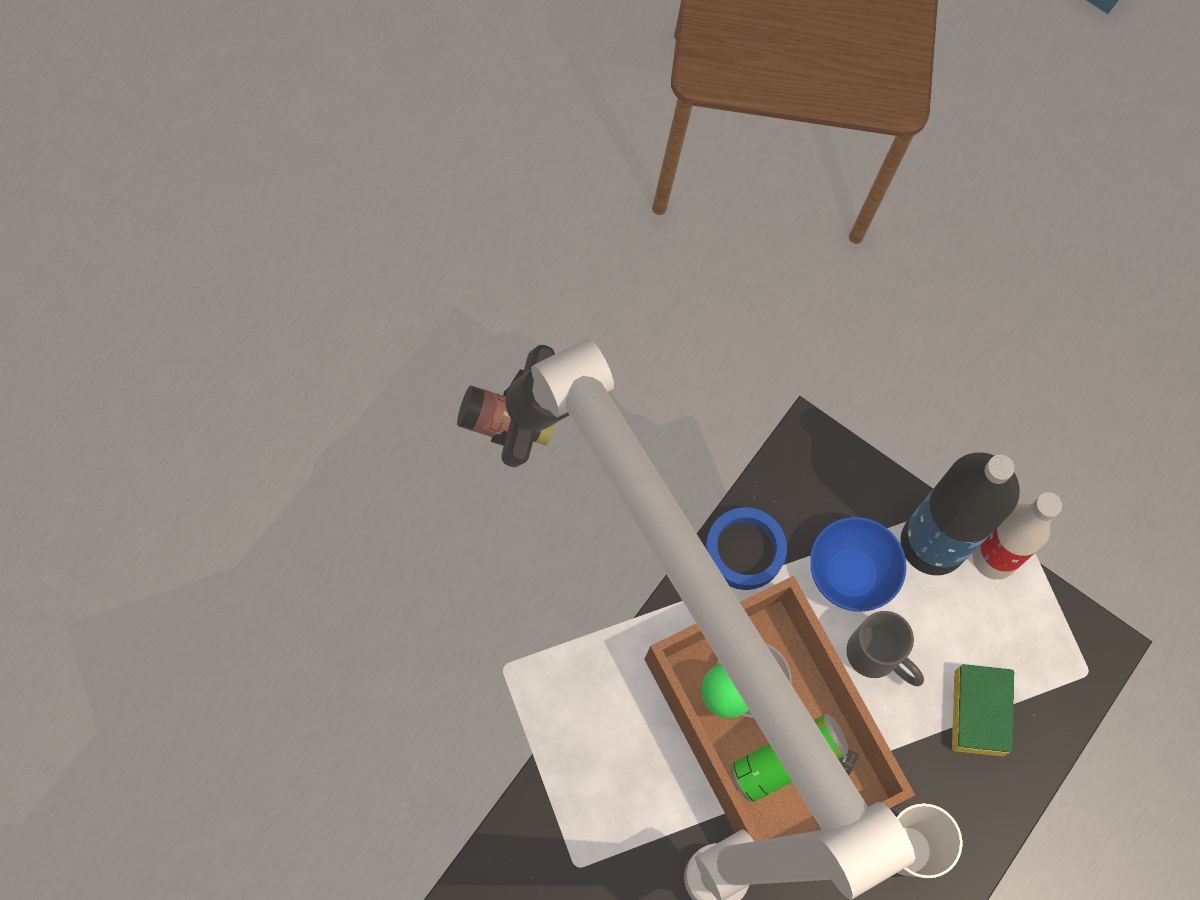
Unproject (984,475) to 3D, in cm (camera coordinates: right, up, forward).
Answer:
(43.7, -2.9, 214.8)

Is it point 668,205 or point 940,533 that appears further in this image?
point 668,205

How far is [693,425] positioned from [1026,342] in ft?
2.171

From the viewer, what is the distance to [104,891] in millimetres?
3115

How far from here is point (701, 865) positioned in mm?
2128

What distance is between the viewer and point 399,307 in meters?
3.488

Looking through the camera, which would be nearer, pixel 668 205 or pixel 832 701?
pixel 832 701

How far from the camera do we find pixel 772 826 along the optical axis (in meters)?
2.291

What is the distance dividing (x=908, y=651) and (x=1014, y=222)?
5.147ft

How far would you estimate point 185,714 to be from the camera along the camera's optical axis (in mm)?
3218

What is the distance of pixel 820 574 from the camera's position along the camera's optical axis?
7.831 ft

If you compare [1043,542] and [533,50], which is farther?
[533,50]

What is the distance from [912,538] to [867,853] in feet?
2.819

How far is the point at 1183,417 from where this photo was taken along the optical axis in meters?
3.539

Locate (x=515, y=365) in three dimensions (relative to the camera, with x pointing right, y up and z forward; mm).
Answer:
(-155, 155, 3469)

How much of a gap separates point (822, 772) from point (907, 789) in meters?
0.681

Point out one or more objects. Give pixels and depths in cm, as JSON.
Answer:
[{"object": "ball", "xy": [722, 694], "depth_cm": 225.7}, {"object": "bowl", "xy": [858, 564], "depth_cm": 240.5}]

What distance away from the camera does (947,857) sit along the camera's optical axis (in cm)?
223.1
